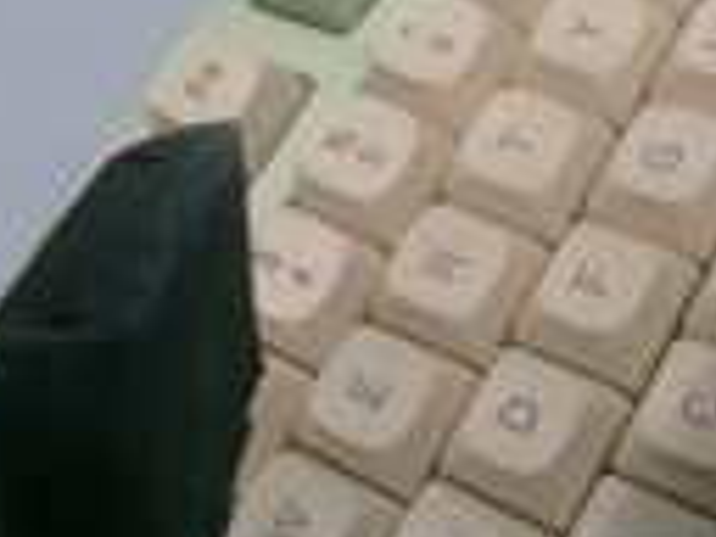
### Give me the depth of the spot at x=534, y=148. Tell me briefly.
6.1 inches, roughly.

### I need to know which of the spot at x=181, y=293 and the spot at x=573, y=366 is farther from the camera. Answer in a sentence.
The spot at x=573, y=366 is further.

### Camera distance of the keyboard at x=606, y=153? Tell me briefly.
6.2 inches.

